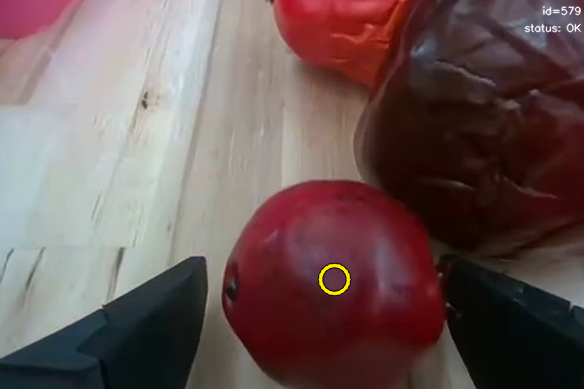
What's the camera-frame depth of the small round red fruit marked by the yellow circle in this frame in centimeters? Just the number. 7.5
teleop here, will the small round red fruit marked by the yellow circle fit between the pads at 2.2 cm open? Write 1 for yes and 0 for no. 0
